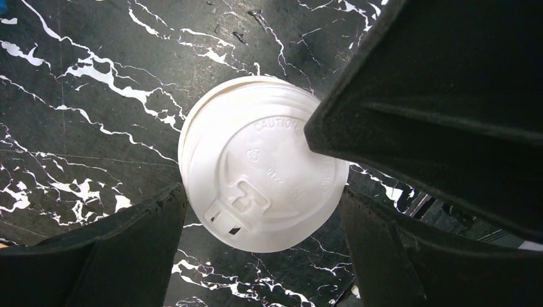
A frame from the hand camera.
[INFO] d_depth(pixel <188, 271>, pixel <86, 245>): 20.3 cm
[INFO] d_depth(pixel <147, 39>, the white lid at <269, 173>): 8.8 cm
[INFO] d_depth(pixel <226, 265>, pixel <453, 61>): 21.3 cm
